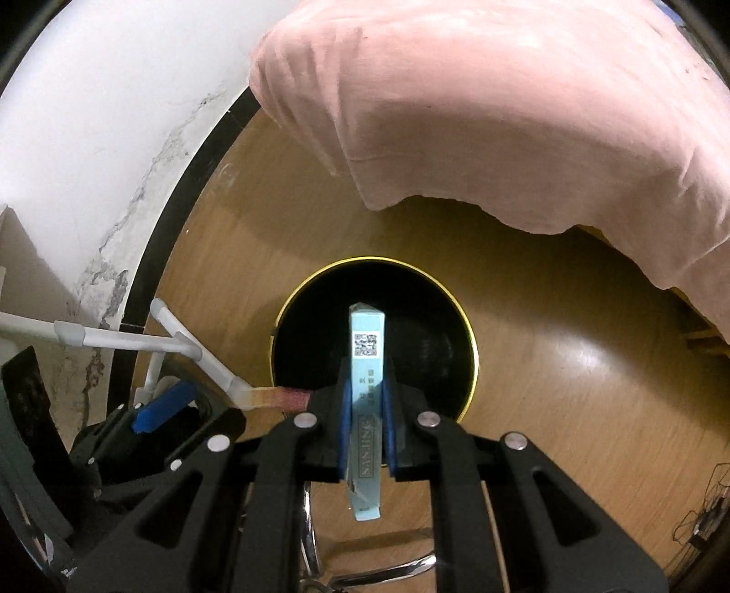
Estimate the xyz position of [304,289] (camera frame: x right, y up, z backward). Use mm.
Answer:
(-73, 11, -319)

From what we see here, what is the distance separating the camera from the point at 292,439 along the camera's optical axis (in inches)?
2.82

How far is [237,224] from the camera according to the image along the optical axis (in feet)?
2.212

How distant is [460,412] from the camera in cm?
25.9

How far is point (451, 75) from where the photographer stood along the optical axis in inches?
6.33

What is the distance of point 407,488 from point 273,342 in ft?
1.338

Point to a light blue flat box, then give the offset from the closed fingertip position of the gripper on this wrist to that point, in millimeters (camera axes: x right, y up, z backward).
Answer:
[365, 338], offset (-2, 22, 23)

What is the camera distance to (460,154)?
9.02 inches

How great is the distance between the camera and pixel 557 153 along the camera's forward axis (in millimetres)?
167

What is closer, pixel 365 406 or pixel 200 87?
pixel 365 406

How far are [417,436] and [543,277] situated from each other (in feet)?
1.693

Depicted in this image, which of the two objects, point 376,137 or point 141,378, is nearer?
point 376,137

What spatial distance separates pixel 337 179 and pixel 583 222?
528mm

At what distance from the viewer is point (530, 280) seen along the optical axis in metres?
0.474

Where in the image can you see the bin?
[470, 338]

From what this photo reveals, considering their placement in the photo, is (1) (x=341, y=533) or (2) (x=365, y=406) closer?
(2) (x=365, y=406)

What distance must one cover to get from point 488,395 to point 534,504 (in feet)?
1.556

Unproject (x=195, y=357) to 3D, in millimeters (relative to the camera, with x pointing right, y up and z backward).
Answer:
(-424, -146, -590)

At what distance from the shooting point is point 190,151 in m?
0.654
